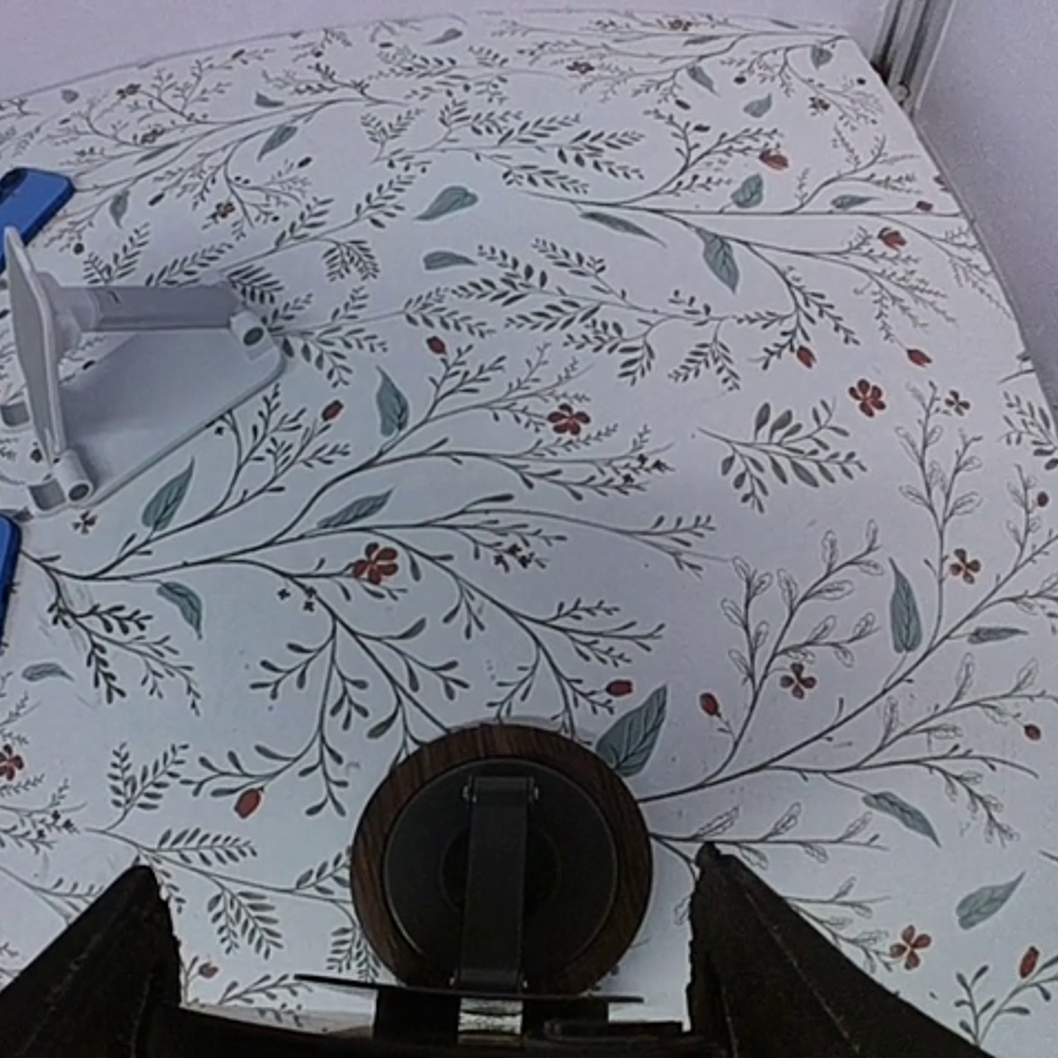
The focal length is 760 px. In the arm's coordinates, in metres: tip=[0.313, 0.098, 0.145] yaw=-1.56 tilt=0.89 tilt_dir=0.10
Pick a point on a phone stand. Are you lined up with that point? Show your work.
Phone stand: pixel (198, 355)
Going straight down, the gripper lands at: (480, 882)
Error right in the picture ~ -0.113 m
Error up in the picture ~ 0.206 m
Picture right, in the arm's axes = (cos(yaw), sin(yaw)) = (cos(-1.56), sin(-1.56)) = (0.011, -1.000)
Picture up, in the arm's axes = (-sin(yaw), cos(yaw)) = (1.000, 0.011)
Move = error right * picture right + error up * picture up = -0.113 * (0.011, -1.000) + 0.206 * (1.000, 0.011) = (0.205, 0.115) m
Goal = tip + move = (0.313, 0.098) + (0.205, 0.115) = (0.518, 0.213) m
Distance to move = sqrt(0.205**2 + 0.115**2) = 0.235 m
Lined up (within 0.02 m)? 0.235 >= 0.02, so no
